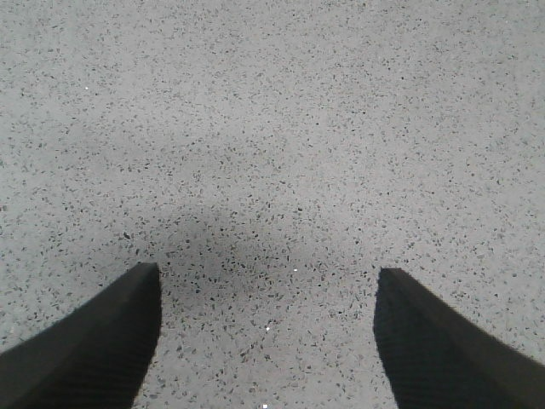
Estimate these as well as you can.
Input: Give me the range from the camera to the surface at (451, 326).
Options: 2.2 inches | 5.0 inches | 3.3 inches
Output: 3.3 inches
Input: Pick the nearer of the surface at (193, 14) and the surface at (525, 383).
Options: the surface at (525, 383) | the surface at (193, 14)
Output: the surface at (525, 383)
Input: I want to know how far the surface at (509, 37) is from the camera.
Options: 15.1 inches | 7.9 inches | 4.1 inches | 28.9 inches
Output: 15.1 inches
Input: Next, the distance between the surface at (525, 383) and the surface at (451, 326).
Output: 0.8 inches
